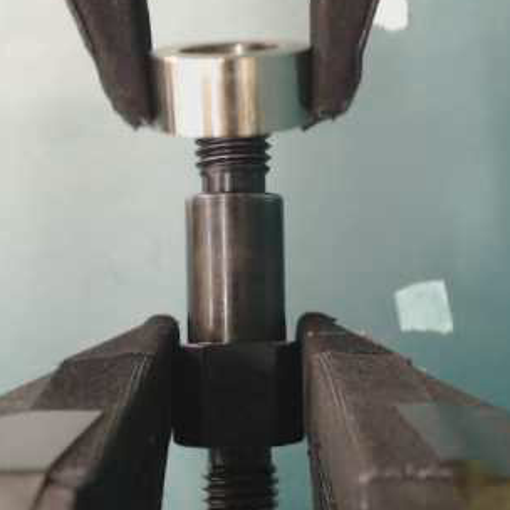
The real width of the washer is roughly 0.5 inches.
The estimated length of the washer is 0.8 inches.
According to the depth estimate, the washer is 5.9 inches from the camera.
